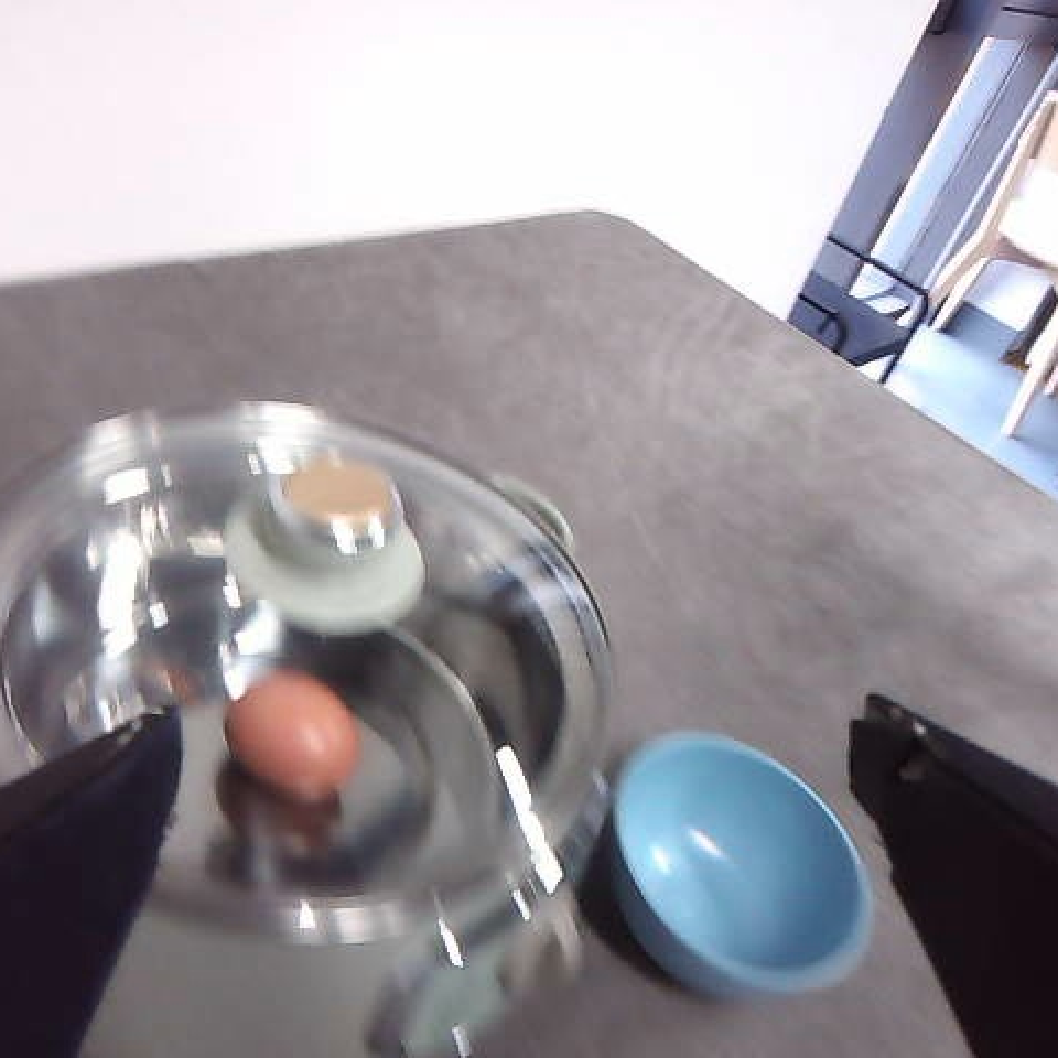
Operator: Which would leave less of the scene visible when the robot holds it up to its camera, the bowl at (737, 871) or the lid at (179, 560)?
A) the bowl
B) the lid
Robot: B)
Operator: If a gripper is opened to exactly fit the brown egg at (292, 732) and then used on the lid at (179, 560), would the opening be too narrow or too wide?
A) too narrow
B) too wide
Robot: A)
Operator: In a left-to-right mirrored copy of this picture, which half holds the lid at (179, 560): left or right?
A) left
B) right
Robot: B)
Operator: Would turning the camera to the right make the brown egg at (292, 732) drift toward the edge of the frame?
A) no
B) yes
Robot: B)
